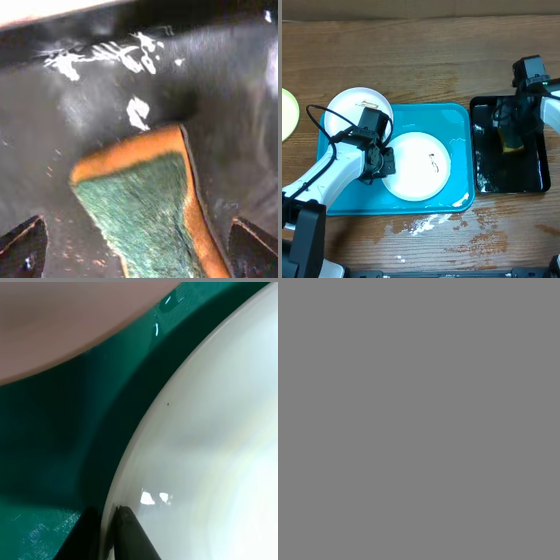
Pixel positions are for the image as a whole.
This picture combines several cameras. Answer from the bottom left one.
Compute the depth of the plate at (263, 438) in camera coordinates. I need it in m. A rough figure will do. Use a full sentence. In camera coordinates, the plate at (263, 438) has a depth of 0.10 meters.
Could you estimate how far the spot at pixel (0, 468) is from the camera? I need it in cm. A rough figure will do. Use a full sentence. Seen from the camera, the spot at pixel (0, 468) lies at a depth of 9 centimeters.
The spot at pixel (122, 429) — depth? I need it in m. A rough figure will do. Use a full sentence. Along the camera's viewing axis, the spot at pixel (122, 429) is 0.09 meters out.
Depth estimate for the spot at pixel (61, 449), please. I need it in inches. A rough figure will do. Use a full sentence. The spot at pixel (61, 449) has a depth from the camera of 4 inches.
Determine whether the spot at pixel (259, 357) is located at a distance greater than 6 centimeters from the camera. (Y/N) Y
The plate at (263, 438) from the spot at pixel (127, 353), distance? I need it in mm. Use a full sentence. Going straight from the plate at (263, 438) to the spot at pixel (127, 353) covers 56 millimeters.
